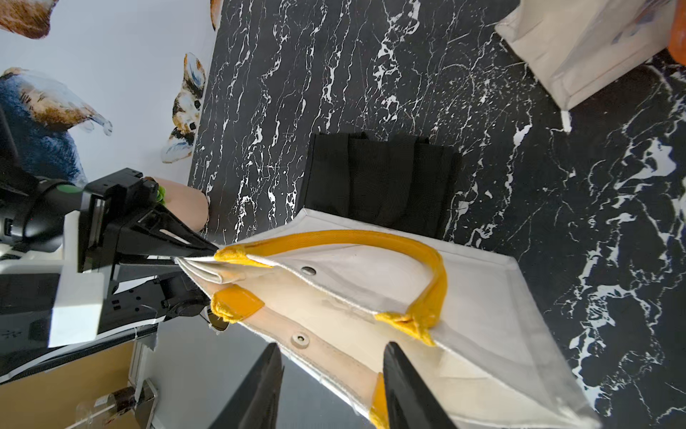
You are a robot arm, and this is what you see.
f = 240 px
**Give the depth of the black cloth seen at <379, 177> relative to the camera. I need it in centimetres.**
38.8

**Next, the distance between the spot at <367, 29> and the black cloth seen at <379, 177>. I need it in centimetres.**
25.6

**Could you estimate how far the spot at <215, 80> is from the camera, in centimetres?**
63.5

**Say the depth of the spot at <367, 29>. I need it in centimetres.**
42.8

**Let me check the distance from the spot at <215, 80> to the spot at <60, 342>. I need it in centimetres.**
66.2

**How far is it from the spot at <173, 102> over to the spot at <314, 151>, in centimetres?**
49.4

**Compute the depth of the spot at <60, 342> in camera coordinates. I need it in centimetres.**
13.4

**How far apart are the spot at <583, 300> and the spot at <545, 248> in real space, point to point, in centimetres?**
6.4

